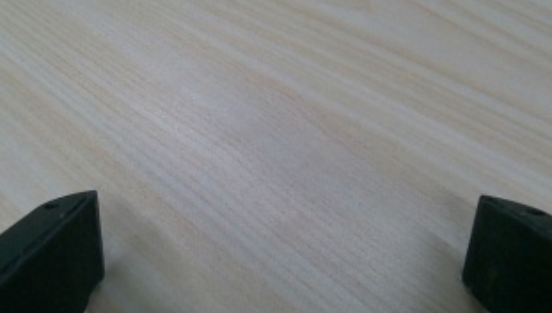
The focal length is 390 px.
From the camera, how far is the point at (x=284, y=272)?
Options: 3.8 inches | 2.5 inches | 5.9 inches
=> 3.8 inches
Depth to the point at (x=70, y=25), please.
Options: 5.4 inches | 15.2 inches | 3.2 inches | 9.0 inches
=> 5.4 inches
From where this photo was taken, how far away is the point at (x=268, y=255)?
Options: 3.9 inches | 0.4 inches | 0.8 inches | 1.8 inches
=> 3.9 inches
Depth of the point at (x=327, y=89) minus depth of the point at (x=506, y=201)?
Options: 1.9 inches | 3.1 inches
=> 1.9 inches
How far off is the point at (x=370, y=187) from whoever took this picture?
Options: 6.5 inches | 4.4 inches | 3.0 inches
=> 4.4 inches
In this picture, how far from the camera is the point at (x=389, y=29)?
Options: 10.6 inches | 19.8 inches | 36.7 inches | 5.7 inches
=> 5.7 inches
